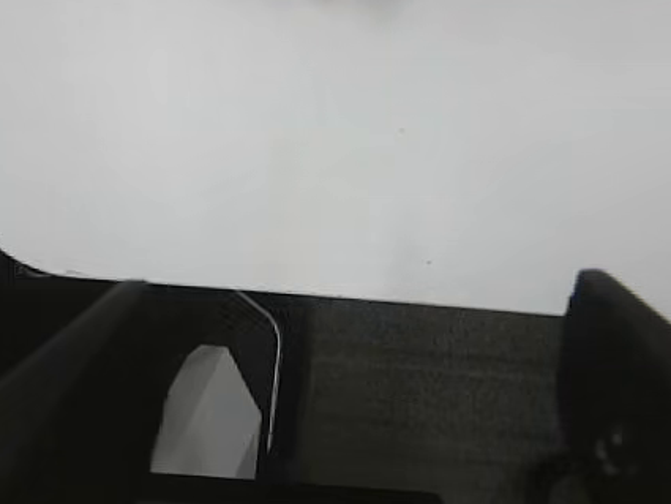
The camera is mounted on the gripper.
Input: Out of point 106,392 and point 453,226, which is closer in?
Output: point 106,392
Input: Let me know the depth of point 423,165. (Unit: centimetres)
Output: 28.2
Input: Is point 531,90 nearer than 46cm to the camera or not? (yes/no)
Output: yes
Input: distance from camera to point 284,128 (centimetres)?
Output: 28.3
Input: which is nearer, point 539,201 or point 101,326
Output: point 101,326
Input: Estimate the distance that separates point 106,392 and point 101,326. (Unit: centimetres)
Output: 0.9
